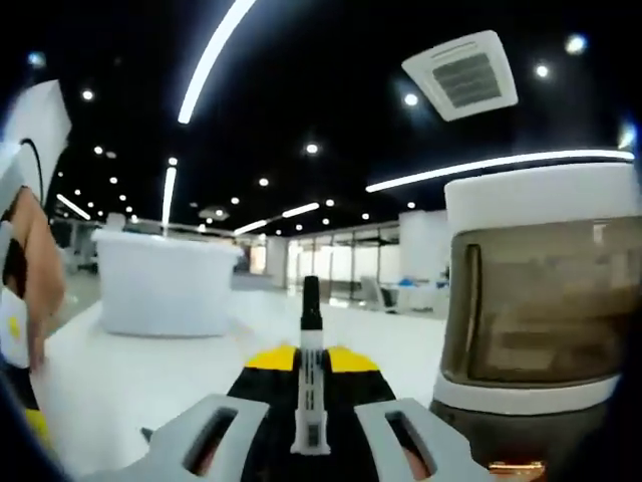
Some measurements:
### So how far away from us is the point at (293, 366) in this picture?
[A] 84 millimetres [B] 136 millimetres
A

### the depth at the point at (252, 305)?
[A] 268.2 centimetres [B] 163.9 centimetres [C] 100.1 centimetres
C

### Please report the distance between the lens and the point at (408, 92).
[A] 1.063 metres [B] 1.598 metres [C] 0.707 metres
B

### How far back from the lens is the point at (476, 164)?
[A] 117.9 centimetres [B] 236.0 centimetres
B

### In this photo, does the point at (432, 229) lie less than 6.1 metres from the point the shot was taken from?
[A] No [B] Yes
B

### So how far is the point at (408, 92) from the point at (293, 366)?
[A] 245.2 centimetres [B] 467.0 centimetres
A

